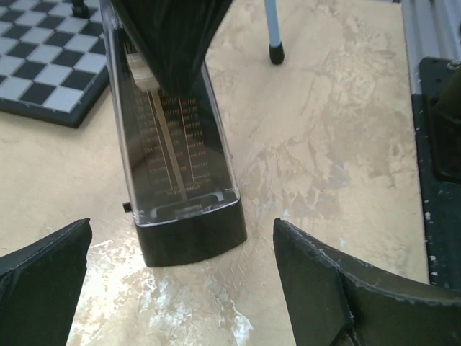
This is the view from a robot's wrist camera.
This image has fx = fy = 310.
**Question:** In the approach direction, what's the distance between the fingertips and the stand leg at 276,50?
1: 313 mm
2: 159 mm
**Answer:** 1

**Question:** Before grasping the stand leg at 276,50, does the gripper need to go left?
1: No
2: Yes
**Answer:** 1

